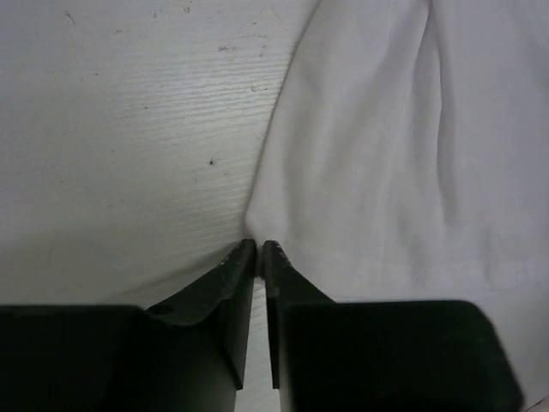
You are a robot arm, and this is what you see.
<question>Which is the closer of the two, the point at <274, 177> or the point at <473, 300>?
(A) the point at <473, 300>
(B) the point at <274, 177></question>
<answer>B</answer>
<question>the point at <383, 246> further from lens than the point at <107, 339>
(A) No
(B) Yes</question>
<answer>B</answer>
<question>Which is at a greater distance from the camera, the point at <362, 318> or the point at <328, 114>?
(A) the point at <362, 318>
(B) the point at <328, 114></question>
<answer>B</answer>
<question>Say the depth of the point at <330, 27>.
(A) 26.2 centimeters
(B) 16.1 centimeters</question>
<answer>B</answer>
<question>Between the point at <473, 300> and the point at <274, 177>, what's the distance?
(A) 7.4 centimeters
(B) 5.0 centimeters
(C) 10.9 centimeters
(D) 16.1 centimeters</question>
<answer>D</answer>
